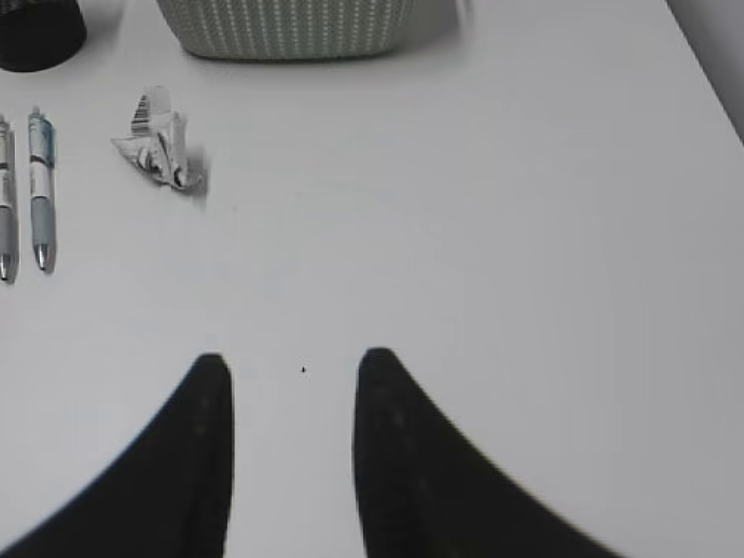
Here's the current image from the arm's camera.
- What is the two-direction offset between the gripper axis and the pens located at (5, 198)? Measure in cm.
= left 17.4, down 8.0
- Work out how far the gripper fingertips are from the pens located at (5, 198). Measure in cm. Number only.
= 38.4
